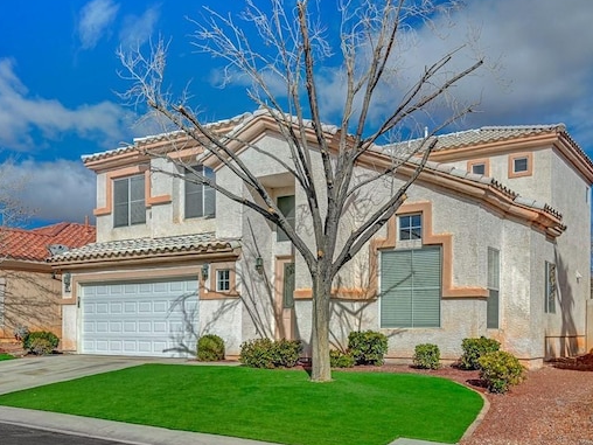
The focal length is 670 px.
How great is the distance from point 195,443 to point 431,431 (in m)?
3.51

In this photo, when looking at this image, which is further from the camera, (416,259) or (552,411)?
(416,259)

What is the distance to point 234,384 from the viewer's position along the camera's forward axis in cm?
1349

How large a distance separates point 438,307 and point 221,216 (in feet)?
24.1

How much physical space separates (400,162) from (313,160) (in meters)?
3.67

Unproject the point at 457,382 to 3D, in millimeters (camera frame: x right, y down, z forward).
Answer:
(3307, 3295, 13736)

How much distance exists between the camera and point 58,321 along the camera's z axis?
82.6 feet

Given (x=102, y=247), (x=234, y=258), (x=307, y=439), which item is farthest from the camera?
(x=102, y=247)

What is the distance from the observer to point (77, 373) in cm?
1708

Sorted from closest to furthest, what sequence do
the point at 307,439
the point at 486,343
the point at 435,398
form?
the point at 307,439 → the point at 435,398 → the point at 486,343

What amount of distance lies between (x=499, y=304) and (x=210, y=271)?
26.7 ft

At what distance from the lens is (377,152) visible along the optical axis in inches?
678

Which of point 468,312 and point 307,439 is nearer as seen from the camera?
point 307,439

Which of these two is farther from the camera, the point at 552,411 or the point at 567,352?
the point at 567,352

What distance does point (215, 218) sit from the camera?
70.3 ft

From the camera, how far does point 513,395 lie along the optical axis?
12661 mm

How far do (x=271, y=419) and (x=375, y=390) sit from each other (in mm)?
2568

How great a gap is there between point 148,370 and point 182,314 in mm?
4049

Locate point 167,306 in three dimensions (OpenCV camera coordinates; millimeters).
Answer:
(-3976, 2593, 20807)

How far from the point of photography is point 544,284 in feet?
61.2

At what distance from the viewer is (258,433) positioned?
32.9ft

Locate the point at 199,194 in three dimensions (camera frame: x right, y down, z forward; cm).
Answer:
(-323, -93, 2238)

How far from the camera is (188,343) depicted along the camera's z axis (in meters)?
20.2
